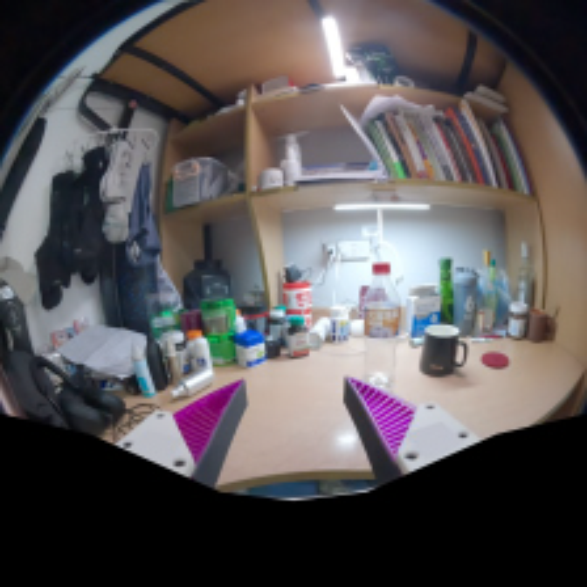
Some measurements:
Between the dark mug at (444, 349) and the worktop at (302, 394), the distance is 31.6 cm.
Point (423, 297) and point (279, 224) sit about 58.8 cm from each other.
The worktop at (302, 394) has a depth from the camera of 42.2 cm.
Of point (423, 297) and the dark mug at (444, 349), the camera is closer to the dark mug at (444, 349).
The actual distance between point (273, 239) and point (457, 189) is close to 64.0 cm.
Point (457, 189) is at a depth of 48.6 cm.
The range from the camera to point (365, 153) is 84.5 cm.
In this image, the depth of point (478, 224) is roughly 75.1 cm.
